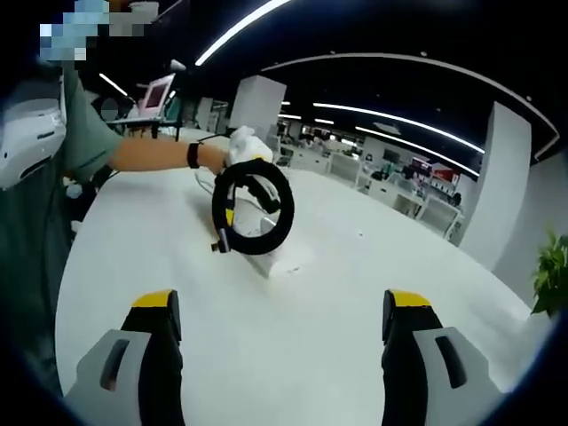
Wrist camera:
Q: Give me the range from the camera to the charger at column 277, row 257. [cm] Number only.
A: 29.9
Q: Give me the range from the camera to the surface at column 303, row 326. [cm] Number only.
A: 18.5
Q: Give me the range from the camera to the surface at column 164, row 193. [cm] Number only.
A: 39.9
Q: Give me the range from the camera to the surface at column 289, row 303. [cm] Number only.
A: 21.4
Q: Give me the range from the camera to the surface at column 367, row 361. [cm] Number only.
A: 14.4
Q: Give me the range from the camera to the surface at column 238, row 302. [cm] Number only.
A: 19.6
